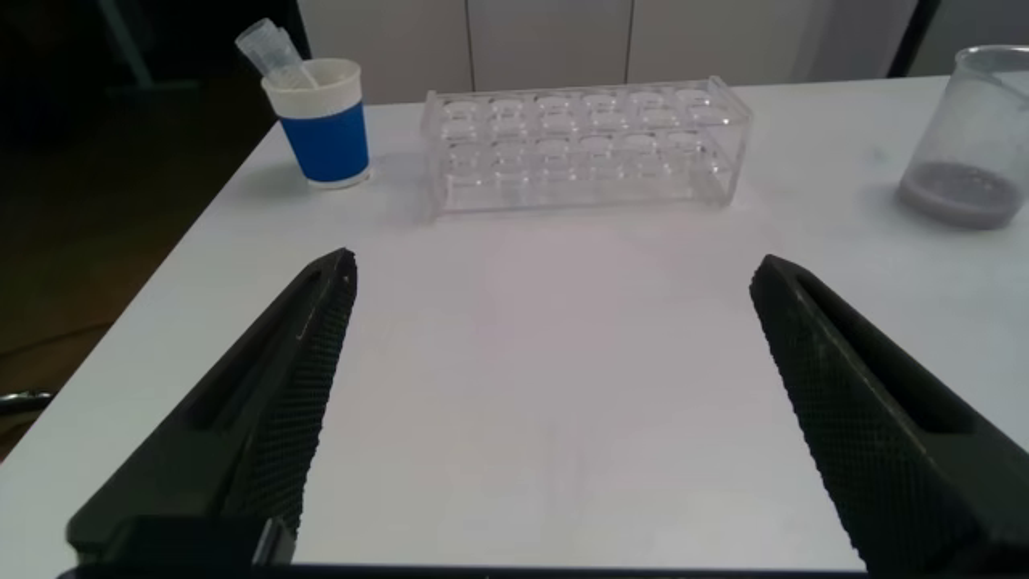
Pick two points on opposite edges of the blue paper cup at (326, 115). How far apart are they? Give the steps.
Actual span ~ 10.5 cm
Opposite edges: (305, 64), (354, 183)
Apparent span = sqrt((354 - 305)**2 + (183 - 64)**2) = 129 px
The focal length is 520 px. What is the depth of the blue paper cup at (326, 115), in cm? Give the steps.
Depth = focal length * actual span / apparent span = 520 * 10.5 / 129 = 42.3 cm
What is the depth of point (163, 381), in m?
0.300
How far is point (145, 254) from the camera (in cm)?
173.6
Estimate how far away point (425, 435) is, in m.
0.263
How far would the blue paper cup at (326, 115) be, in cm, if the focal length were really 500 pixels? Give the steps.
Depth = focal length * actual span / apparent span = 500 * 10.5 / 129 = 40.7 cm
